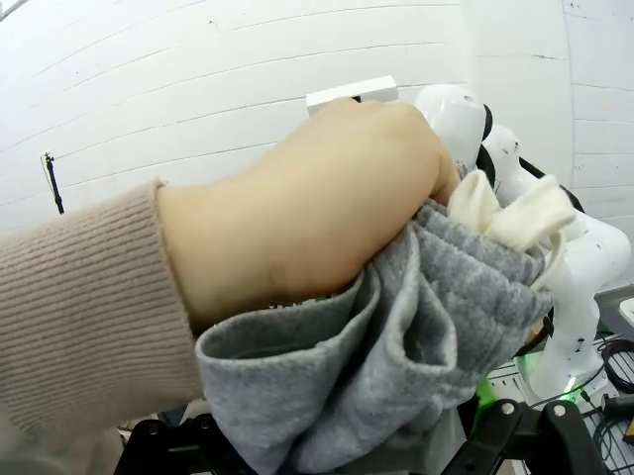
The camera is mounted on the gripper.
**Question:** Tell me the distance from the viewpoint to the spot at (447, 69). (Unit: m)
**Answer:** 1.50

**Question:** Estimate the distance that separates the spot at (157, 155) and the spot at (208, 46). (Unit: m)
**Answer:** 0.61

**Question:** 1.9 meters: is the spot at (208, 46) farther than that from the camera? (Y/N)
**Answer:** N

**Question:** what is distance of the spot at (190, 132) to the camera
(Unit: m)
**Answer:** 1.63

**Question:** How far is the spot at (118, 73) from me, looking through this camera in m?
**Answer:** 1.52

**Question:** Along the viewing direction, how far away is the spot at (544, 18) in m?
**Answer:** 1.31

